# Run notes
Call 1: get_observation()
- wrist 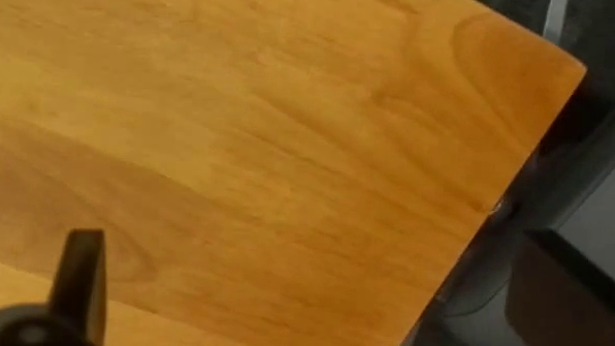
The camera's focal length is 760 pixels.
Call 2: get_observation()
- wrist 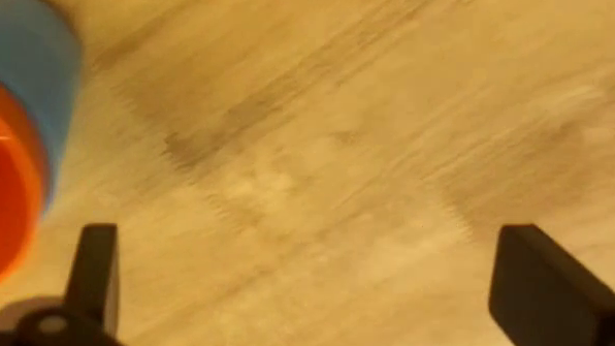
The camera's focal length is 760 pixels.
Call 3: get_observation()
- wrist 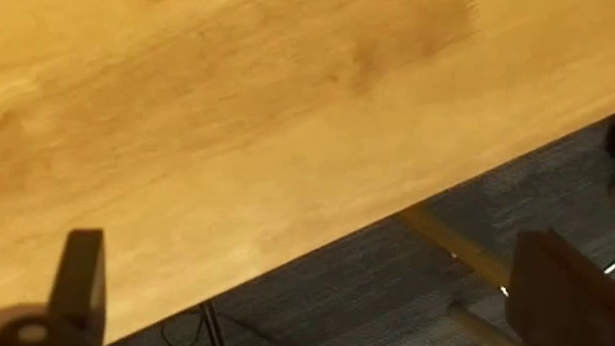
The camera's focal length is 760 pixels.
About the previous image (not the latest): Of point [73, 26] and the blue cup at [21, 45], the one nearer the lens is the blue cup at [21, 45].
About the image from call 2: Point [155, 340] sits 37.7 centimeters from the camera.
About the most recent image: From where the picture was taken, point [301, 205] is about 38.8 centimeters away.
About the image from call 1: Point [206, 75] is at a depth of 36.5 centimeters.
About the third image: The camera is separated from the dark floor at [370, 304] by 153.2 centimeters.
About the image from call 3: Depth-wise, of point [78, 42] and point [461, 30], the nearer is point [78, 42].
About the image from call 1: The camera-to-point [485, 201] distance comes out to 44.8 centimeters.
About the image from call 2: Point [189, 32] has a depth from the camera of 29.1 centimeters.
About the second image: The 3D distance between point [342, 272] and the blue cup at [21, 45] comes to 18.4 centimeters.
